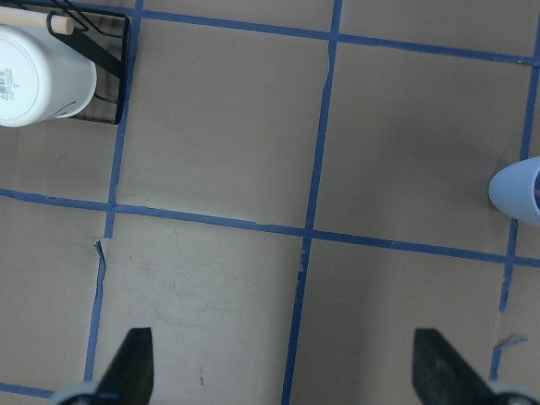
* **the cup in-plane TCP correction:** Right 26cm, then up 2cm.
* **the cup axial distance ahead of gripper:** 28cm.
